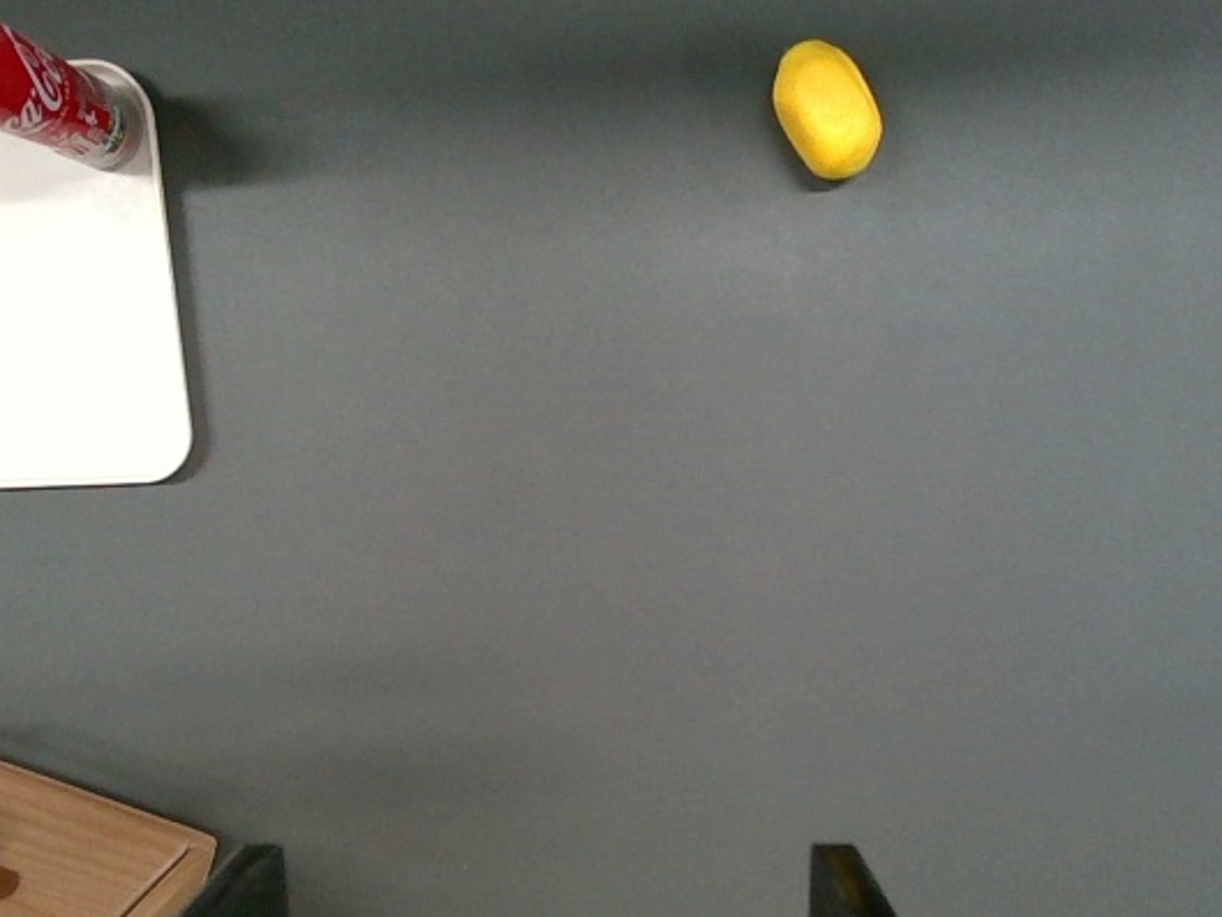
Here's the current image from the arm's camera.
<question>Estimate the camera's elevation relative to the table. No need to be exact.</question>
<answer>About 0.61 metres</answer>
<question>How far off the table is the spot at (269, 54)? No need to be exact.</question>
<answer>About 0.00 metres</answer>
